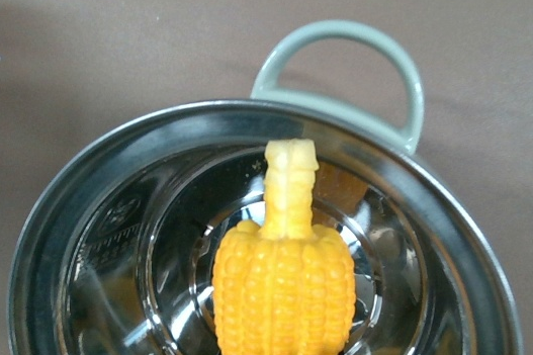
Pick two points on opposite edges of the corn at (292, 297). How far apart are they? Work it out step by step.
Physical size ~ 4.7 cm
Opposite edges: (213, 297), (355, 297)
Size in the image = 355 - 213 = 142 px
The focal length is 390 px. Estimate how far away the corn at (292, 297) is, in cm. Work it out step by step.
Depth = focal length * physical size / size in the image = 390 * 4.7 / 142 = 12.9 cm
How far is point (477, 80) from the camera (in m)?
0.256
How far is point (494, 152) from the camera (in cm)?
26.5
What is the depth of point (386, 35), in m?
0.257
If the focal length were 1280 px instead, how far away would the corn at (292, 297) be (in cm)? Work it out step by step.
Depth = focal length * physical size / size in the image = 1280 * 4.7 / 142 = 42.4 cm
